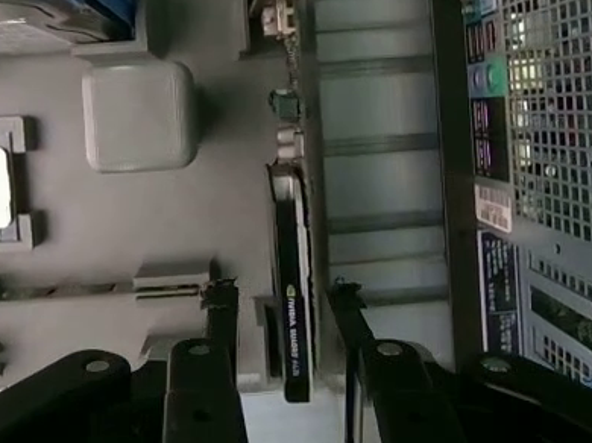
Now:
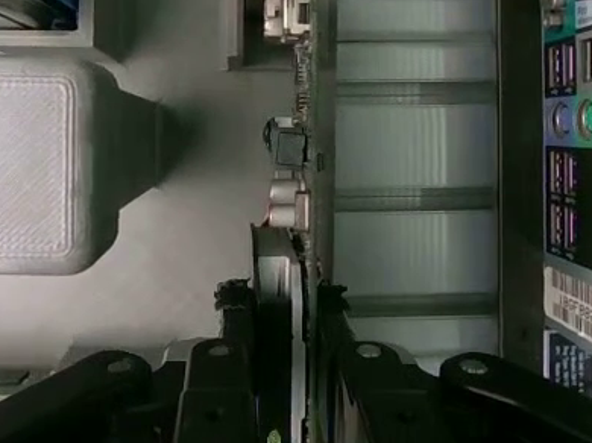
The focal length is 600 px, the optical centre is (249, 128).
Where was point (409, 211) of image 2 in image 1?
[377, 153]
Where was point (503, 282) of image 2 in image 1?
[446, 198]
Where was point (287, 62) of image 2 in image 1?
[280, 50]
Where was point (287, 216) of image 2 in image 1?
[290, 151]
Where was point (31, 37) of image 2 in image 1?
[105, 47]
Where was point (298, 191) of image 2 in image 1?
[295, 133]
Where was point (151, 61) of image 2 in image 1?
[183, 57]
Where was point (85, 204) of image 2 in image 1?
[186, 133]
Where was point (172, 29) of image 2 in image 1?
[196, 33]
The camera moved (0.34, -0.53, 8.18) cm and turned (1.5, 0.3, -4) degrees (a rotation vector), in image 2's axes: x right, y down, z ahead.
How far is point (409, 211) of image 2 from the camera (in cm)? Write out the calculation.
Same point in image 1: (377, 153)
Lens distortion: small
Corrected for the turn = (377, 153) rotated by (-1.5, -0.3, 4) degrees = (371, 177)
Shift in x = 371 - 409 = -38 px
Pixels from centre = 371 - 249 = 122 px
Depth = (focal length × move right - pixels from centre × move ahead) / shift = (600 × 0.34 - 122 × 8.18) / (-38) = (204 - 997.96) / (-38) = -793.96 / (-38) = 20.9 cm
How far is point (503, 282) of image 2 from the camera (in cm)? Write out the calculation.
Same point in image 1: (446, 198)
Lens distortion: small
Corrected for the turn = (446, 198) rotated by (-1.5, -0.3, 4) degrees = (437, 227)
Shift in x = 437 - 503 = -66 px
Pixels from centre = 437 - 249 = 188 px
Depth = (focal length × move right - pixels from centre × move ahead) / shift = (600 × 0.34 - 188 × 8.18) / (-66) = (204 - 1537.84) / (-66) = -1333.84 / (-66) = 20.2 cm
